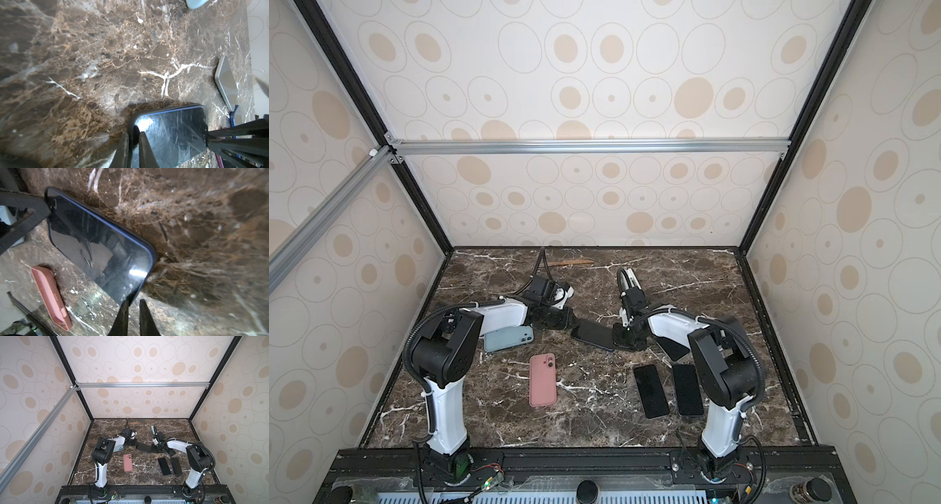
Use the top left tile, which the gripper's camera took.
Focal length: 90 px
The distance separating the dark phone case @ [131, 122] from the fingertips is 1.6 centimetres.
